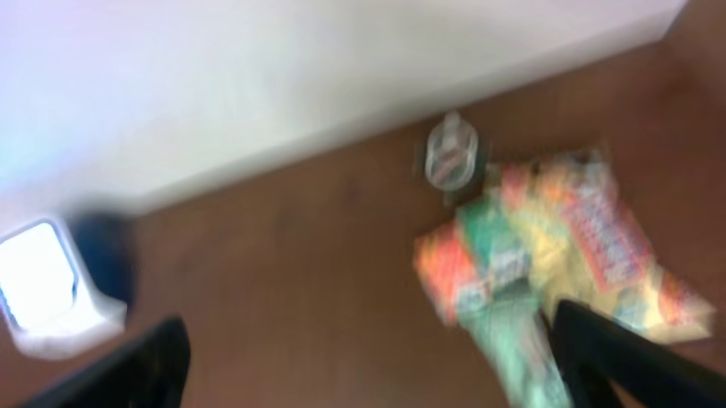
Question: What's the forward offset of the pale green packet at (503,326) from the fingertips along the tool axis? Roughly is fine.
Answer: 19 cm

Question: L/R offset to the pale green packet at (503,326) from the tips? Roughly is fine.
Answer: right: 13 cm

